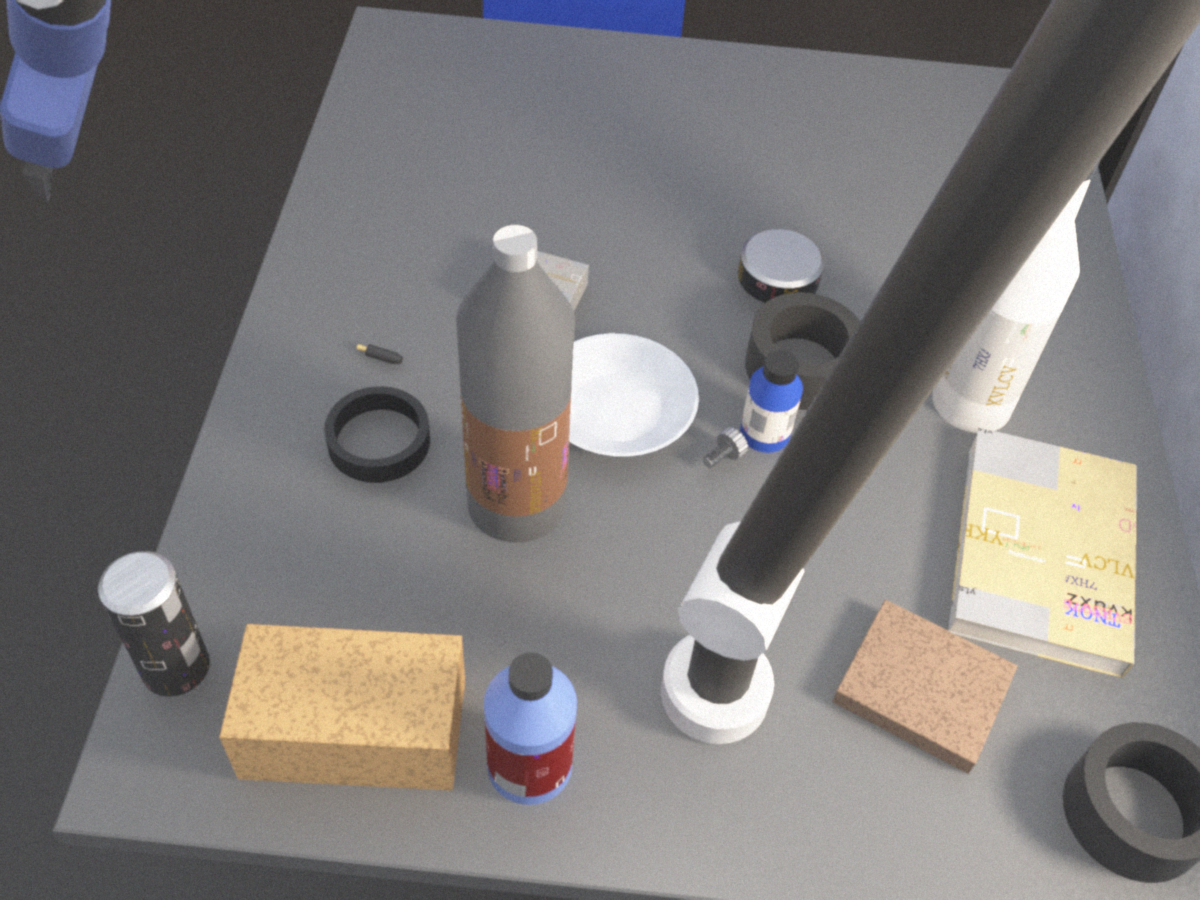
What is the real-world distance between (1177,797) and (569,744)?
18.68 inches

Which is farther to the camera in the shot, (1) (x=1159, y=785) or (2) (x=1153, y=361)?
(2) (x=1153, y=361)

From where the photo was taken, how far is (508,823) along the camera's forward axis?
0.931 meters

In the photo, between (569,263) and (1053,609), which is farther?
(569,263)

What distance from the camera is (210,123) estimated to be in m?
2.687

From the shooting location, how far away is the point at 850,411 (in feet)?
2.172

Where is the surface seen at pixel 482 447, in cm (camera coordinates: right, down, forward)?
(-9.3, -0.2, 99.1)

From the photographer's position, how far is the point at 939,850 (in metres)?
0.934

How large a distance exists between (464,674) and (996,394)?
543 millimetres

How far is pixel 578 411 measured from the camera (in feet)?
3.847

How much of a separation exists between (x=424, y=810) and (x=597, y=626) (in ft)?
0.675

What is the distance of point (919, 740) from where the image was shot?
97.5 centimetres

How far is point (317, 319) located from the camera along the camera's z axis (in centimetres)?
123.3

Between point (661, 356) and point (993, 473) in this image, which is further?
point (661, 356)

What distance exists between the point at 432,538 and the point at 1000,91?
2.240ft

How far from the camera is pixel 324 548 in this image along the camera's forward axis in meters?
1.071

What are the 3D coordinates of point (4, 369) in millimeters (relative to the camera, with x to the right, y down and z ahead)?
(-1065, -144, 2240)
